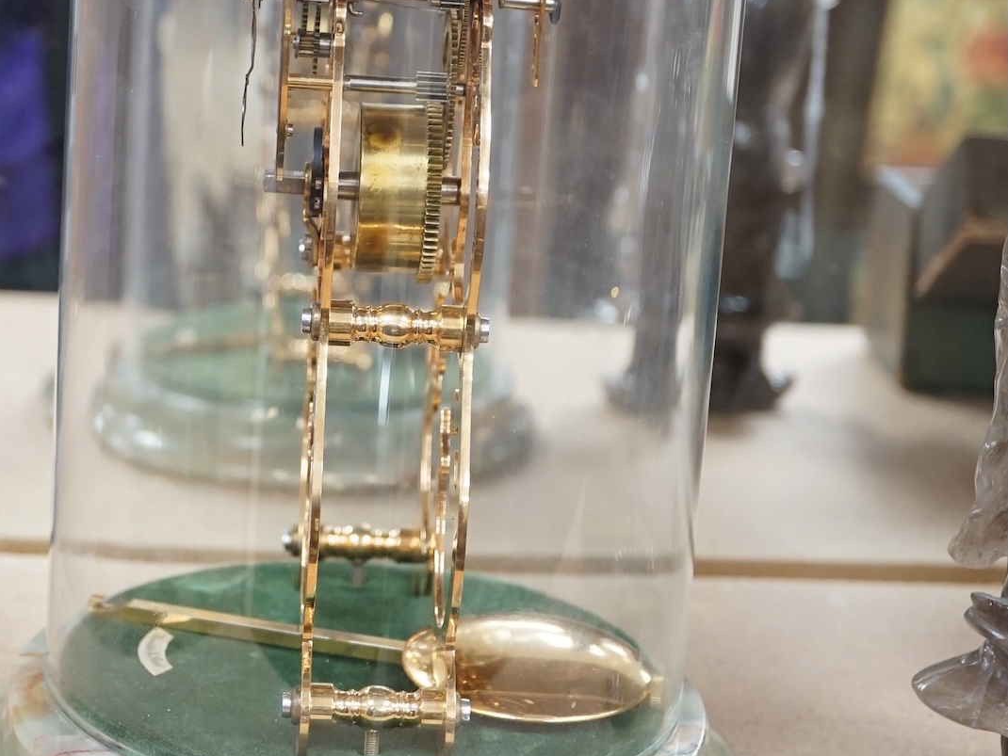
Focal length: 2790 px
Which is the more faraway one, the spot at pixel [584, 56] or the brass skeleton clock?
The spot at pixel [584, 56]
is the turned brass spacer seen at [379, 706] more distant from the lens than the spot at pixel [175, 19]
No
What depth does the camera see the spot at pixel [495, 463] at? No need to be exact. Say it as you would aloud.
Nine hundred twenty-three millimetres
I want to know how far the brass skeleton clock seen at [406, 116] is from the turned brass spacer seen at [379, 706]. No need to be exact. Say it as you would aloud.
One hundred fifty millimetres
Give the 3D distance separating the spot at pixel [495, 463] and the spot at pixel [175, 19]. No need to be exact. Say it as you would aloud.
One hundred ninety-three millimetres
Straight-line distance, the spot at pixel [584, 56] to the spot at pixel [340, 579]? No need to be exact. Say it as you would aloud.
One hundred eighty-four millimetres
